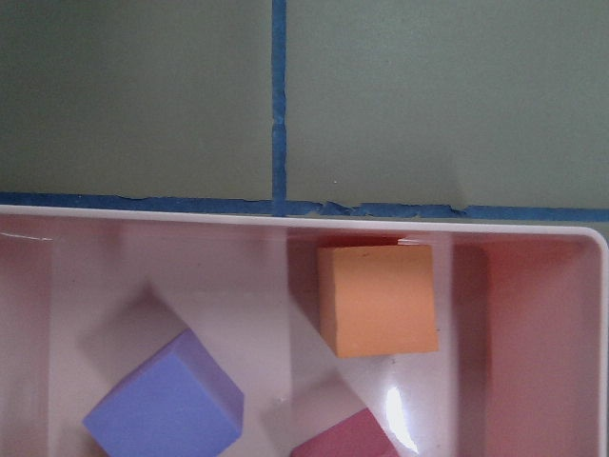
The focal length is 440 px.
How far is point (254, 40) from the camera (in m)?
0.311
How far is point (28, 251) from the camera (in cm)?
27.4
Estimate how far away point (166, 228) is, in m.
0.296
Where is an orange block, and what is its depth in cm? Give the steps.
Position in the image: (379, 301)
Opposite edges: (374, 245), (380, 355)
Span in the image = √((380 - 374)² + (355 - 245)²) = 110 px
Physical span ≈ 6.1 cm
Depth = focal length · physical span / span in the image = 440 · 6.1 / 110 = 24.4 cm
